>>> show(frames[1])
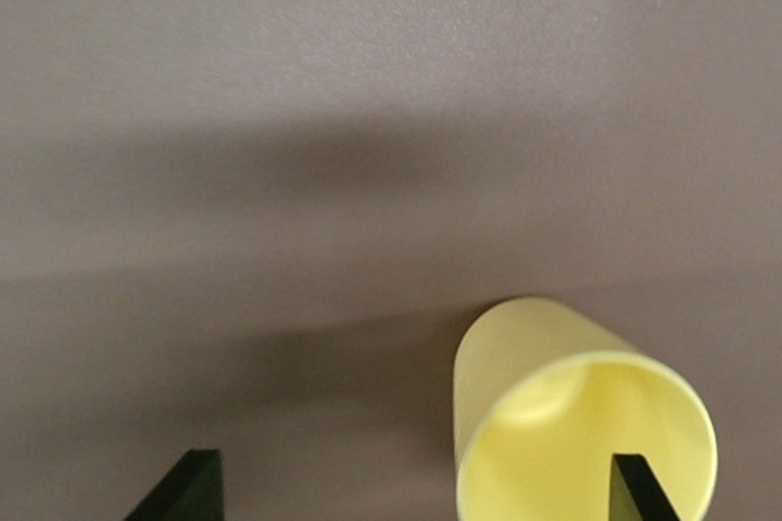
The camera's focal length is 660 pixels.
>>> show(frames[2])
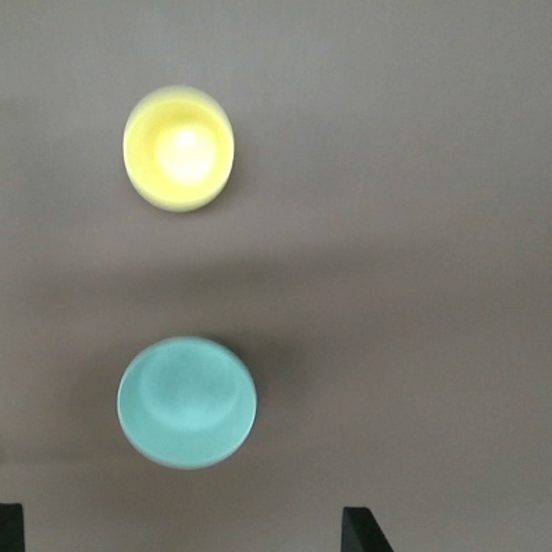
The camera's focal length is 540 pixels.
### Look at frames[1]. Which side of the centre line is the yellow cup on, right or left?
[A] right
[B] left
[A] right

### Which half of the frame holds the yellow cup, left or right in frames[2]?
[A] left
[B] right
[A] left

